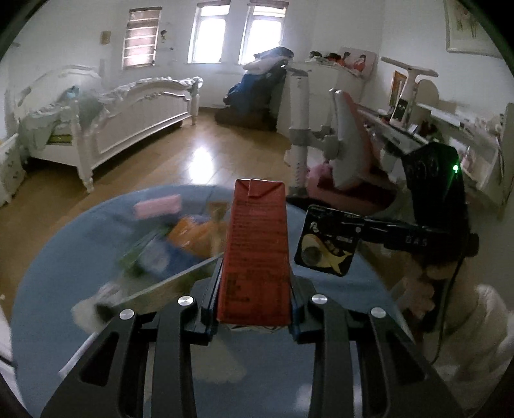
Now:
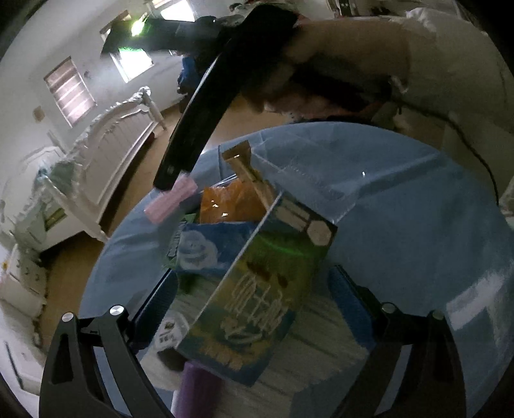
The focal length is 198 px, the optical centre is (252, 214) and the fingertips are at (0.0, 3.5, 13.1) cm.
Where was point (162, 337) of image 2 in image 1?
[105, 296]
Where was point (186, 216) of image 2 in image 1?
[161, 227]
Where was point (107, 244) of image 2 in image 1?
[94, 202]
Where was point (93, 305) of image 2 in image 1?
[65, 244]
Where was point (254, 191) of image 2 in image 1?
[211, 239]
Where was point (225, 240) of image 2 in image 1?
[176, 260]
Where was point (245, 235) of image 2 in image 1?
[189, 264]
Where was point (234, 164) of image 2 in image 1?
[212, 214]
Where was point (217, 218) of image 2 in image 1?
[180, 243]
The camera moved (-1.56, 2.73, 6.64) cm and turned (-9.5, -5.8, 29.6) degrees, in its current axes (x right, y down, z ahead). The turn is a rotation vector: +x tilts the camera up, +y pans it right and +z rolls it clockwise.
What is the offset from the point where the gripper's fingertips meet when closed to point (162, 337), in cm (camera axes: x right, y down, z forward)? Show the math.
Same point in image 1: (105, 296)
Lens distortion: too large to triangulate
Depth by eye ≈ 12.6 cm
Right of the camera ≈ -7.3 cm
Down from the camera ≈ 10.0 cm
Offset = (right, down, depth) − fingertips = (-7.3, 10.0, 12.6) − (0.0, 3.5, 13.1) = (-7.3, 6.5, -0.5) cm
Between the fingers? no
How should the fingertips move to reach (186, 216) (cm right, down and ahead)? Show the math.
Same point in image 1: (161, 227)
Lens distortion: too large to triangulate
Depth by eye ≈ 19.2 cm
Right of the camera ≈ -6.7 cm
Down from the camera ≈ 0.2 cm
Offset = (right, down, depth) − fingertips = (-6.7, 0.2, 19.2) − (0.0, 3.5, 13.1) = (-6.7, -3.3, 6.1) cm
Between the fingers? no
